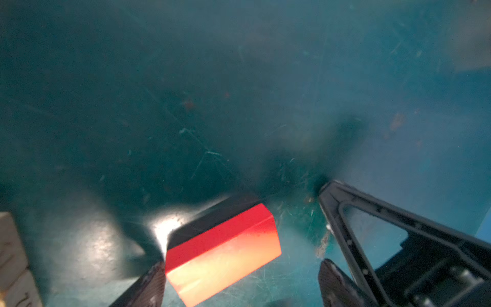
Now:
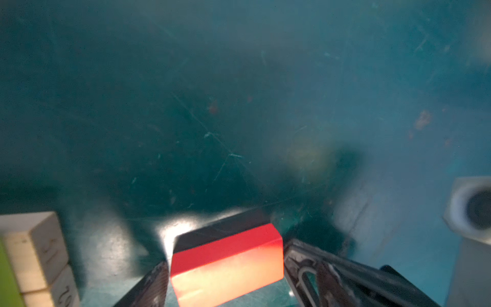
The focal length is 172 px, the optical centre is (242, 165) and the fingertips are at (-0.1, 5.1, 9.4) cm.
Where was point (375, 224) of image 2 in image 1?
[352, 221]
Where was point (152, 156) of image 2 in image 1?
[121, 153]
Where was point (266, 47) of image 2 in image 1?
[243, 42]
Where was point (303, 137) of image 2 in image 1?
[282, 136]
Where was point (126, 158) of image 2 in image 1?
[93, 154]
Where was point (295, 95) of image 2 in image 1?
[274, 93]
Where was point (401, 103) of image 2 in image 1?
[377, 105]
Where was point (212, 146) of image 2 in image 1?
[188, 143]
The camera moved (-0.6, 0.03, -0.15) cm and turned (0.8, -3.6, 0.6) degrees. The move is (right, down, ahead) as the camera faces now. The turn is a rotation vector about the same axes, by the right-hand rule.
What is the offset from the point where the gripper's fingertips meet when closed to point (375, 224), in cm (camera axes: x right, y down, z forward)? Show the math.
In image 1: (352, 221)
Lens distortion: small
Corrected for the turn = (352, 221) rotated by (-0.8, 3.6, -0.6) degrees = (369, 225)
Shift in x = 369 - 375 = -6 px, too small to triangulate
Estimated depth ≈ 14.1 cm
Right of the camera ≈ 10.9 cm
Down from the camera ≈ 4.5 cm
Offset = (right, down, depth) - fingertips = (10.9, 4.5, 14.1) - (-0.1, 5.1, 9.4) = (11.0, -0.6, 4.7) cm
Between the fingers? no
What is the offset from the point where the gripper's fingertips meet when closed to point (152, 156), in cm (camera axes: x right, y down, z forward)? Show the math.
In image 1: (121, 153)
Lens distortion: small
Corrected for the turn = (121, 153) rotated by (-0.8, 3.6, -0.6) degrees = (136, 157)
Shift in x = 136 - 152 = -16 px
Pixels from centre = 136 - 242 = -106 px
Depth = (focal length · move right - pixels from centre · move ahead) / shift = (172 · (-0.6) - (-106) · (-0.15)) / (-16) = (-103.2 - 15.9) / (-16) = -119.1 / (-16) = 7.4 cm
Right of the camera = (x - centre x) · depth / focal length = (152 - 242) · 7.4 / 172 = -3.9 cm
Down from the camera = (y - centre y) · depth / focal length = (156 - 165) · 7.4 / 172 = -0.4 cm
Offset = (right, down, depth) - fingertips = (-3.9, -0.4, 7.4) - (-0.1, 5.1, 9.4) = (-3.8, -5.5, -2.0) cm
Between the fingers? no
